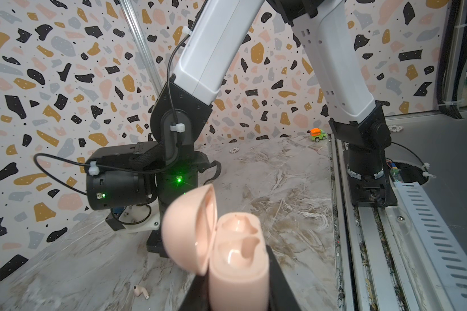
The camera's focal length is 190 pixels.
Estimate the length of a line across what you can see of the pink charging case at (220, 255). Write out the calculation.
Real size ~ 3.0 cm
Edges: (197, 274), (260, 223)
Size in pixels = sqrt((260 - 197)**2 + (274 - 223)**2) = 81 px
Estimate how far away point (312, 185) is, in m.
0.447
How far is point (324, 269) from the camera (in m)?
0.281
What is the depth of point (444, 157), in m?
0.406
